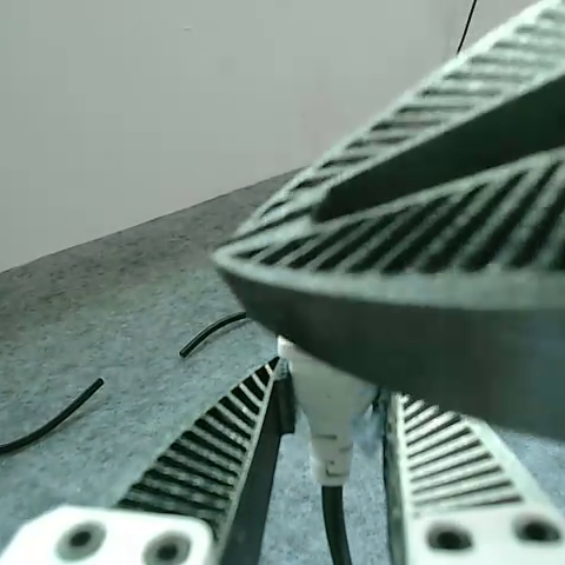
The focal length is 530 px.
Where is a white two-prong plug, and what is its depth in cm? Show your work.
Position in the image: (327, 438)
Opposite edges: (304, 413), (376, 393)
Size in pixels = √((376 - 304)² + (413 - 393)²) = 75 px
True size ≈ 1.8 cm
Distance = focal length × true size / size in pixels = 530 × 1.8 / 75 = 12.7 cm
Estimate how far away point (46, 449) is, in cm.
27.2
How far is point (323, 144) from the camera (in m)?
0.59
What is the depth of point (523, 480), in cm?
8.2
